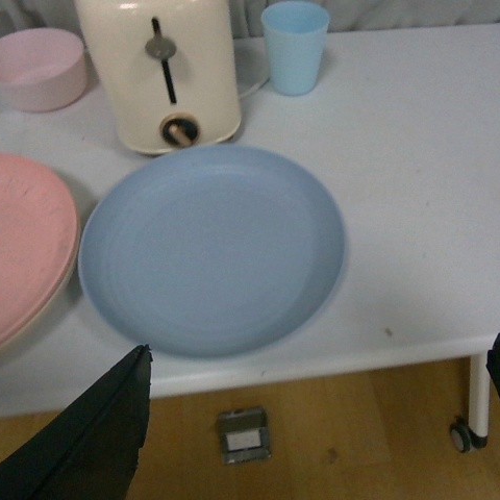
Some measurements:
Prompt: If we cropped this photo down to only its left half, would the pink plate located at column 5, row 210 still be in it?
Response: Yes.

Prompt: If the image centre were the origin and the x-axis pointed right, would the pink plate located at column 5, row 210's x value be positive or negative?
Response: Negative.

